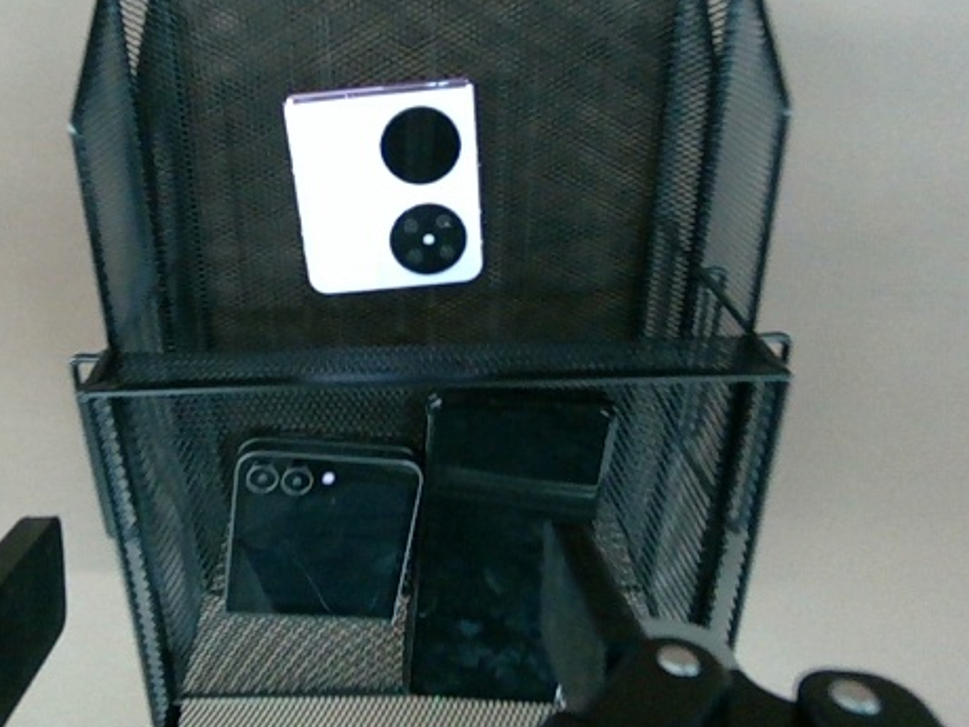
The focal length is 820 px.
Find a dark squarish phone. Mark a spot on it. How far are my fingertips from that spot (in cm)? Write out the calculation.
Where the fingertips would meet: pixel (311, 542), depth ≈ 16.4 cm
Dark squarish phone: pixel (319, 532), depth ≈ 32.0 cm
Forward = object depth − fingertip depth = 32.0 − 16.4 = 15.6 cm
Right of the fingertips ≈ -0.7 cm
Down from the fingertips ≈ 5.3 cm
Distance = √(forward² + right² + down²) = √(15.6² + (-0.7)² + 5.3²) = 16.5 cm
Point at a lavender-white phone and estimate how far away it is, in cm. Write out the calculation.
Position in the image: (388, 186)
Edge pixels: (377, 88), (398, 289)
Size in pixels = √((398 − 377)² + (289 − 88)²) = 202 px
Real size ≈ 8.4 cm
Depth = focal length × real size ÷ size in pixels = 820 × 8.4 ÷ 202 = 34.1 cm
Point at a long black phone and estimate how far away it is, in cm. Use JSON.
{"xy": [506, 548], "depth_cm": 32.8}
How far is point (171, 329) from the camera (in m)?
0.378
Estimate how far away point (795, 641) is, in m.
0.524
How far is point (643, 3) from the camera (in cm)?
37.3
